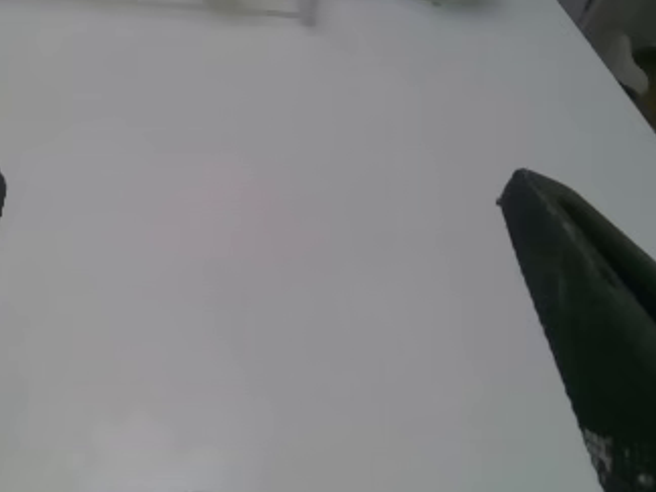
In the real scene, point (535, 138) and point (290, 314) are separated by 20.1 centimetres, point to point.
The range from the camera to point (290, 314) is 27.9 centimetres.
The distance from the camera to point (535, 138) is 40.0 centimetres.
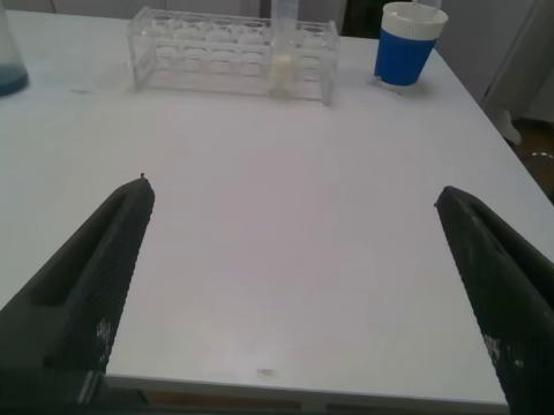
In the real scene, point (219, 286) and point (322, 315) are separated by 7.3 centimetres, point to point.
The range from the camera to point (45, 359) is 6.0 centimetres.
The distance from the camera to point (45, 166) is 33.6 centimetres.
